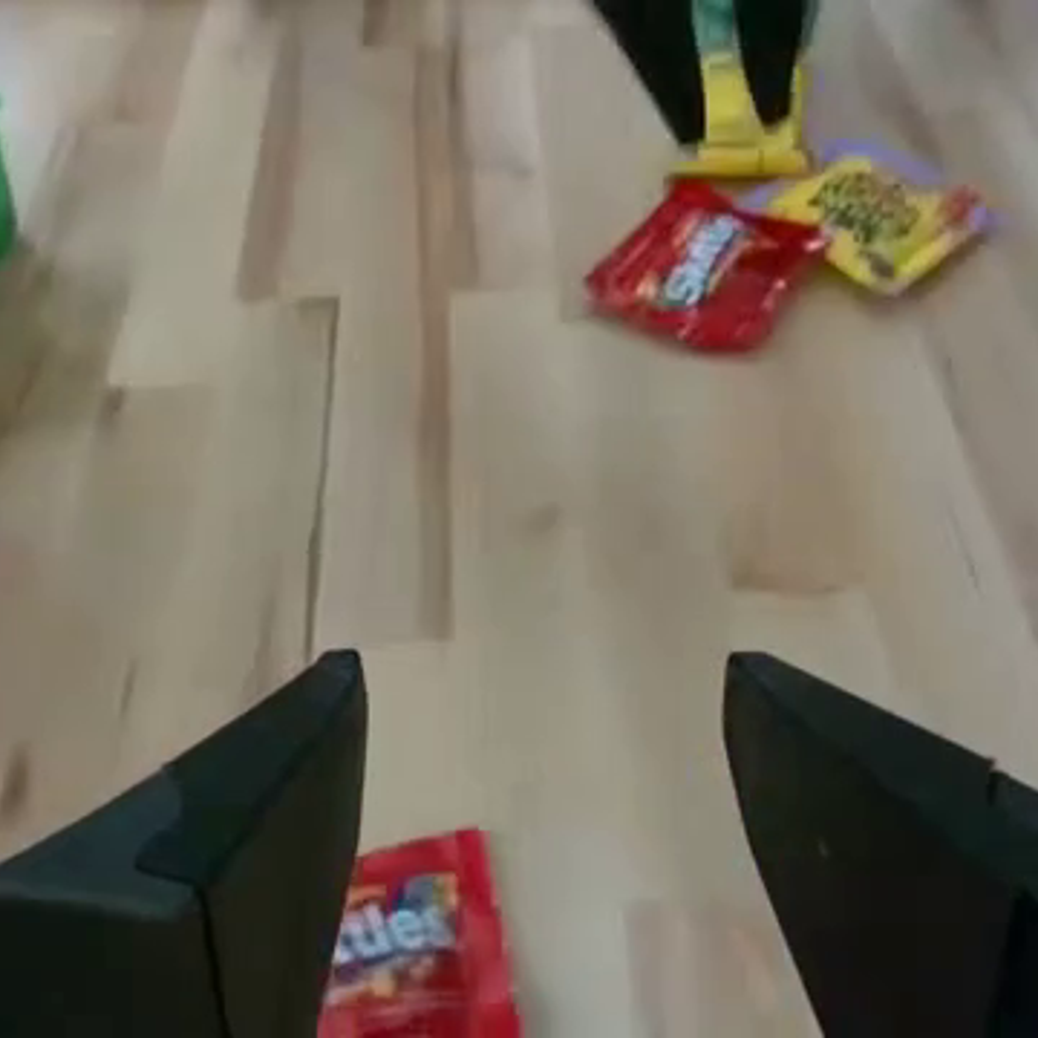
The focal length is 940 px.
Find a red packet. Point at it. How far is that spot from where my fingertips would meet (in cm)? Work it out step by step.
Where the fingertips would meet: at (550, 691), depth ≈ 11.0 cm
Red packet: at (696, 278), depth ≈ 35.5 cm
Ahead = object depth - fingertip depth = 35.5 - 11.0 = 24.5 cm
Right of the fingertips ≈ 7.8 cm
Down from the fingertips ≈ -11.4 cm
Total distance = √(ahead² + right² + down²) = √(24.5² + 7.8² + (-11.4)²) = 28.1 cm
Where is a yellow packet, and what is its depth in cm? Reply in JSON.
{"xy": [901, 220], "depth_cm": 36.6}
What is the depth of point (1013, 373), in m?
0.339
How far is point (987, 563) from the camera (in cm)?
29.6
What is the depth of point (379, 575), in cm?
30.4
